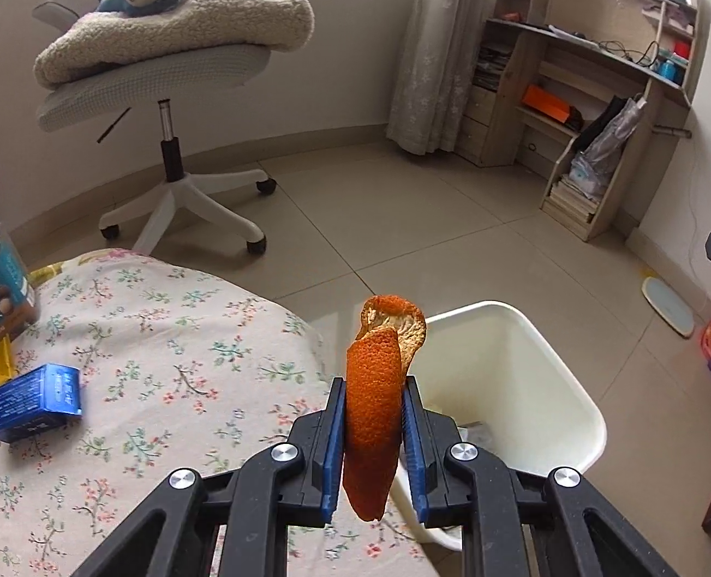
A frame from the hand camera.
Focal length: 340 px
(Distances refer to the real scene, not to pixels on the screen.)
Euclidean the spot at x=271, y=251–the spot at x=608, y=303: 98.1 cm
line length the spot at x=393, y=523 to the spot at x=461, y=72: 144.0 cm
the spot at x=608, y=303 depth: 80.7 cm
